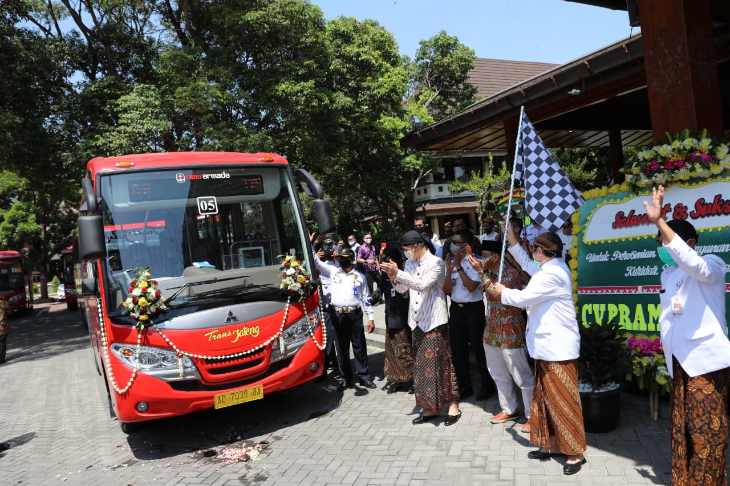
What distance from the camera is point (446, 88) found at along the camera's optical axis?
2458 cm

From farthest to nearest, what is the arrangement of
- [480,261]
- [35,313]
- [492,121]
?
[35,313] > [492,121] > [480,261]

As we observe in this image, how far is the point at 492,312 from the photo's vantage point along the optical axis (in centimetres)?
497

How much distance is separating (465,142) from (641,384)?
21.7ft

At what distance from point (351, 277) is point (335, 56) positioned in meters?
14.1

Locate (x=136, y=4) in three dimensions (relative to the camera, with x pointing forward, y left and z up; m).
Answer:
(17.30, 7.73, 8.09)

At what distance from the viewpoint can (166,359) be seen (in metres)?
4.97

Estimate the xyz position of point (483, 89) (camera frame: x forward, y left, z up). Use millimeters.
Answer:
(32531, -7536, 9806)

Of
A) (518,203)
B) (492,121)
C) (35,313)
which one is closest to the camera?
(518,203)

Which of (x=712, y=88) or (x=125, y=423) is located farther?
(x=125, y=423)

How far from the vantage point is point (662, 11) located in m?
4.31

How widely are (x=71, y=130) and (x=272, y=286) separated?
12.9 metres

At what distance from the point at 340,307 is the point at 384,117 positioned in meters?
15.1

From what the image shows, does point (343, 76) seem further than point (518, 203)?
Yes

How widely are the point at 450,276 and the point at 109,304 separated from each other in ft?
11.7

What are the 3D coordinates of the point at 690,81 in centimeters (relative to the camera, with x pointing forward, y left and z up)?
(416, -265, 131)

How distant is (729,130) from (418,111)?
1262 centimetres

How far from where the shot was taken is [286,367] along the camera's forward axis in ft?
18.2

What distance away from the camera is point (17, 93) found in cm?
1434

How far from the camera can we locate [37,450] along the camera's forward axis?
19.0 ft

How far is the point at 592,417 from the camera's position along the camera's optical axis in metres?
4.51

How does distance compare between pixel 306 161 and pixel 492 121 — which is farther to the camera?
pixel 306 161

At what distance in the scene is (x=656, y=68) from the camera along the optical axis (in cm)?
440
